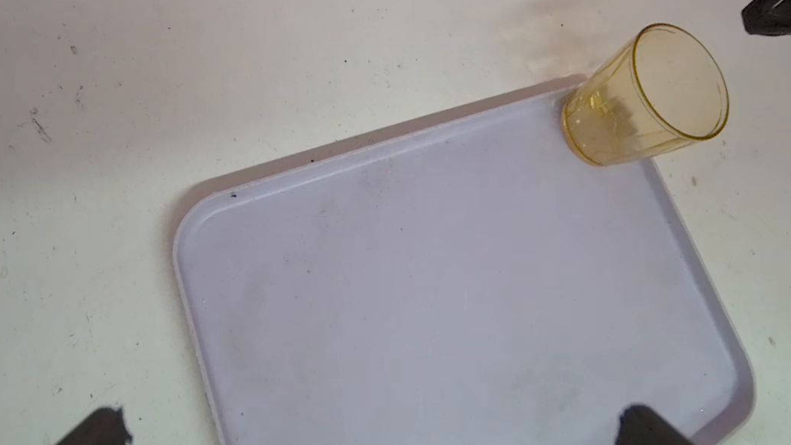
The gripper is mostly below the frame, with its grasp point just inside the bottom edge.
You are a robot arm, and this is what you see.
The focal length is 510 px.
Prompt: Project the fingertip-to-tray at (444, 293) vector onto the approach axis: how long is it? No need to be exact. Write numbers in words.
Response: twenty-one centimetres

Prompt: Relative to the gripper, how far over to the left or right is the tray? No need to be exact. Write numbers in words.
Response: right: five centimetres

